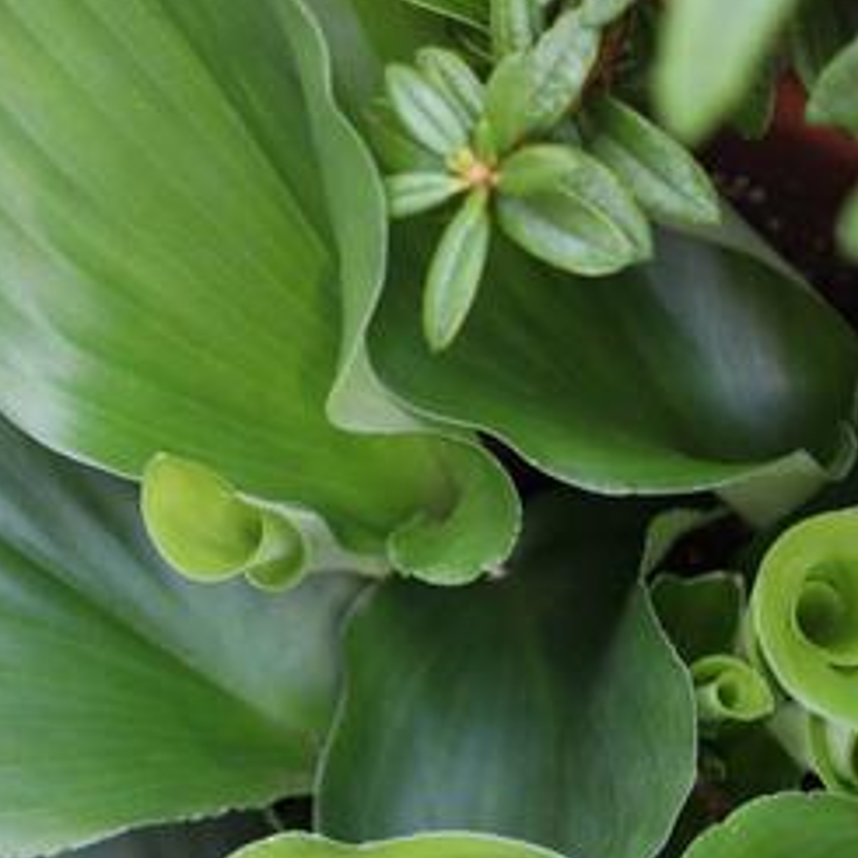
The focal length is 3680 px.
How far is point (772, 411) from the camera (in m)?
0.75
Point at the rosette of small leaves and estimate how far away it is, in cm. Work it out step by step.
Position in the image: (530, 152)
Opposite edges: (443, 47), (607, 274)
Size in the image = sqrt((607 - 443)^2 + (274 - 47)^2) = 280 px
Physical size ≈ 4.7 cm
Distance = focal length * physical size / size in the image = 3680 * 4.7 / 280 = 61.8 cm
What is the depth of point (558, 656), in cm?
73.9
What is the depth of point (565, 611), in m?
0.75
